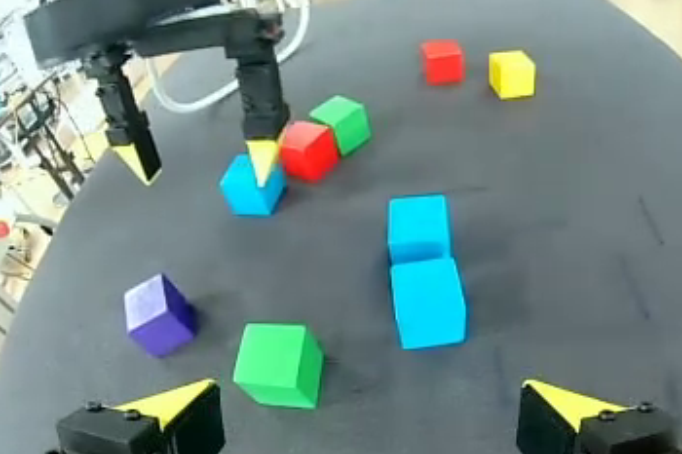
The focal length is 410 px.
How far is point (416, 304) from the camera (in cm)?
17.4
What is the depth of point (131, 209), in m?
0.307
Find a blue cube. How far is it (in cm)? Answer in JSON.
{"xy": [431, 306], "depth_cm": 17.2}
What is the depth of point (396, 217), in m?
0.210
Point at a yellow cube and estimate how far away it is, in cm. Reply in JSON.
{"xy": [513, 73], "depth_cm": 30.2}
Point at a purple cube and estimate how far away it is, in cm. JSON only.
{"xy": [162, 324], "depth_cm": 19.5}
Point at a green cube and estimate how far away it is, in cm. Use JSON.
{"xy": [340, 112], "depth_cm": 28.9}
